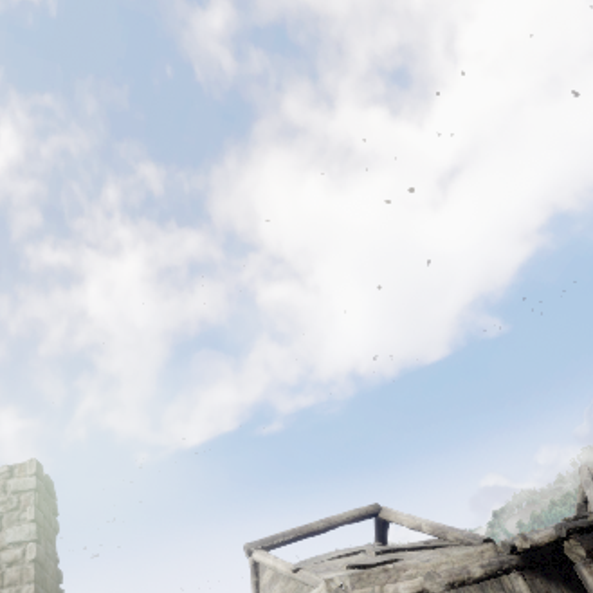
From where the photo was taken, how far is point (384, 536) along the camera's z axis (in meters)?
20.3

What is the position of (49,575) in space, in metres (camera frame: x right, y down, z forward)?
(-5.86, 6.61, 12.36)

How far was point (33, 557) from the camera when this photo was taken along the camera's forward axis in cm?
1143

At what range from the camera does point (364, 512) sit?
1990 centimetres

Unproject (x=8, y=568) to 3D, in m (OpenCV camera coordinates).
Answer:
(-6.29, 5.92, 11.26)

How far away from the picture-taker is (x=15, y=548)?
11.5 metres

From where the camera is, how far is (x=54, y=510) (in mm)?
13690

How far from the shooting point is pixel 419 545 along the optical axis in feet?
53.0

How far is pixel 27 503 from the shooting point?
1219cm

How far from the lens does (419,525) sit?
18087 mm

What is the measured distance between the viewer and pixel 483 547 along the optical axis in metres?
15.5

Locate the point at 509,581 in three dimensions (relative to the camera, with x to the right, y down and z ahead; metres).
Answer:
(5.30, 7.32, 14.95)
